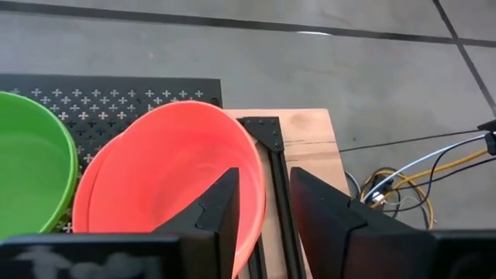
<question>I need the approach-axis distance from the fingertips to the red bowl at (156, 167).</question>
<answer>0.069 meters.</answer>
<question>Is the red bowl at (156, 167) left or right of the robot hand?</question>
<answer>Left.</answer>
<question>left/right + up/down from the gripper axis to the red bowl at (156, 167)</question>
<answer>Left: 0.077 meters, then down: 0.029 meters.</answer>
